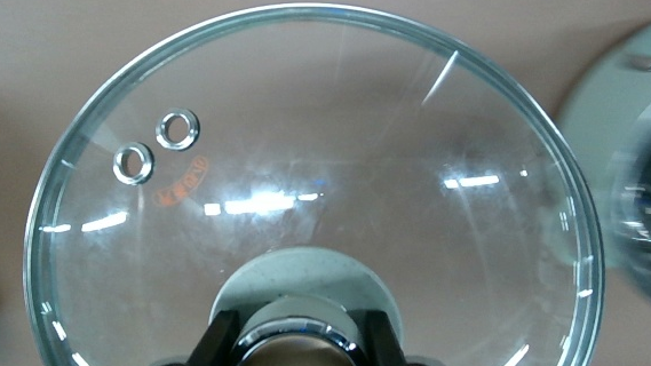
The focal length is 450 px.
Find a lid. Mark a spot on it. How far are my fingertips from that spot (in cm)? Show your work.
Where the fingertips would meet: at (302, 333), depth ≈ 16.4 cm
Lid: at (261, 101), depth ≈ 38.7 cm
Forward = object depth − fingertip depth = 38.7 − 16.4 = 22.3 cm
Right of the fingertips ≈ -4.9 cm
Down from the fingertips ≈ -11.9 cm
Straight-line distance = √(forward² + right² + down²) = √(22.3² + (-4.9)² + (-11.9)²) = 25.7 cm
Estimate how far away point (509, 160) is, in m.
0.193
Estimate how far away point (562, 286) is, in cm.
17.8
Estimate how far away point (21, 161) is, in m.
0.515
